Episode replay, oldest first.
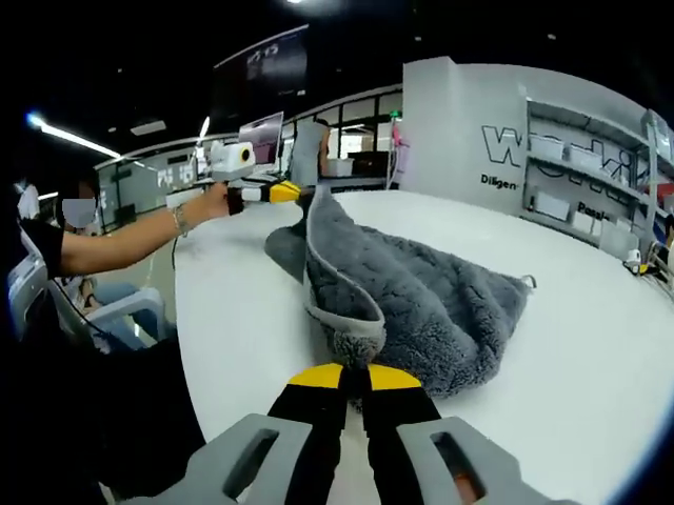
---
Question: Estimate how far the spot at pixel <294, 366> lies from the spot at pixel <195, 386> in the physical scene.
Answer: It comes to 8.2 centimeters.

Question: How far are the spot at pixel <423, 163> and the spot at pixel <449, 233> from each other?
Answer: Roughly 250.9 centimeters.

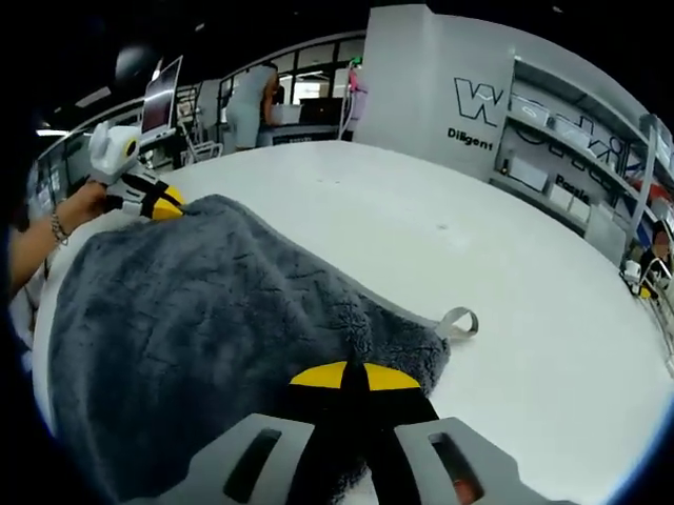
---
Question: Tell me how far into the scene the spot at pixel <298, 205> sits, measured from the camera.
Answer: About 30.5 centimeters from the camera.

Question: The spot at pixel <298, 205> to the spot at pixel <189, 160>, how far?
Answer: Looks like 213.2 centimeters.

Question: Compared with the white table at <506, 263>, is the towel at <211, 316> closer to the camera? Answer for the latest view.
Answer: yes

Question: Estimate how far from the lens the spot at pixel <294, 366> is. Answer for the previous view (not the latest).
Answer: Looks like 15.0 centimeters.

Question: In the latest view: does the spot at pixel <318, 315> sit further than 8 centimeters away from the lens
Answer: yes

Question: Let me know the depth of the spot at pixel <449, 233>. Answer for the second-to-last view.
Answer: Around 48.4 centimeters.

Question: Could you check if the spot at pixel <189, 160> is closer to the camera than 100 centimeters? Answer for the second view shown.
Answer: no

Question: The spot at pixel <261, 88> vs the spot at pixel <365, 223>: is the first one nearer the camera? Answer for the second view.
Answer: no

